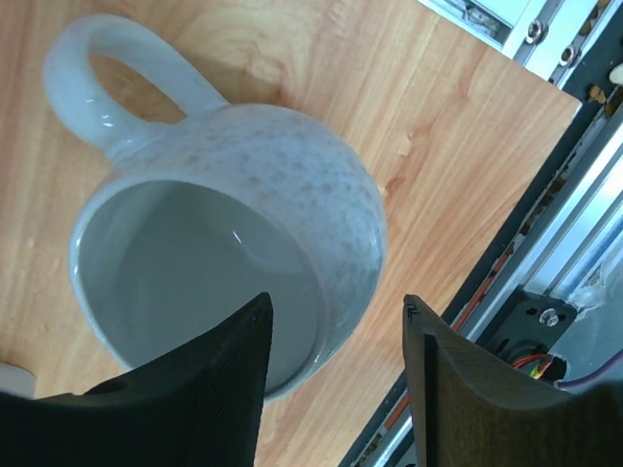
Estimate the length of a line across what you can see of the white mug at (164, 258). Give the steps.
Actual size ≈ 9.4 cm
Endpoints: (113, 354), (248, 105)
Size in the image = sqrt((248 - 113)^2 + (354 - 105)^2) = 283 px
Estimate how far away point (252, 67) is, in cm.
17.8
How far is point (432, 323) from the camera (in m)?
0.115
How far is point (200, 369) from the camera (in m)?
0.084
